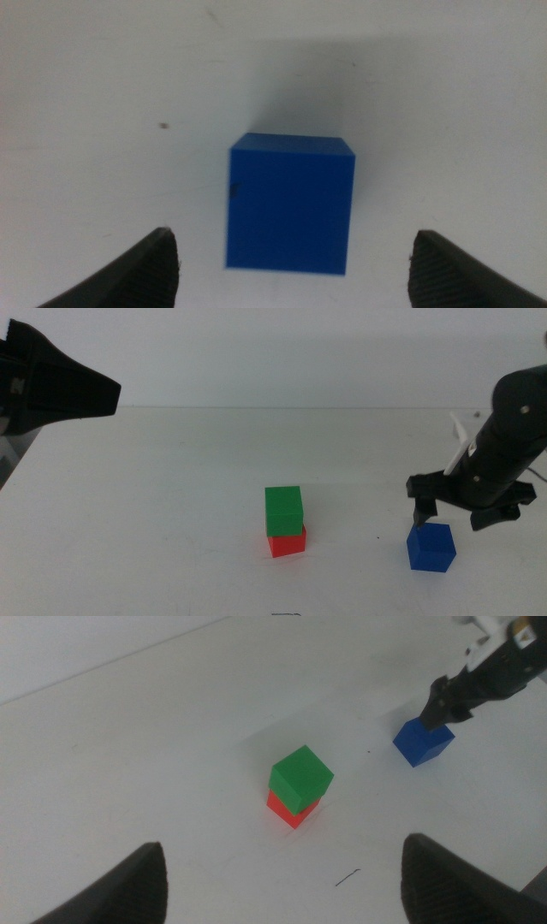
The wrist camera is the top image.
Check whether the blue cube seen at [291, 201] sits less than 6 cm away from the jaw tips. Reply YES or NO.
YES.
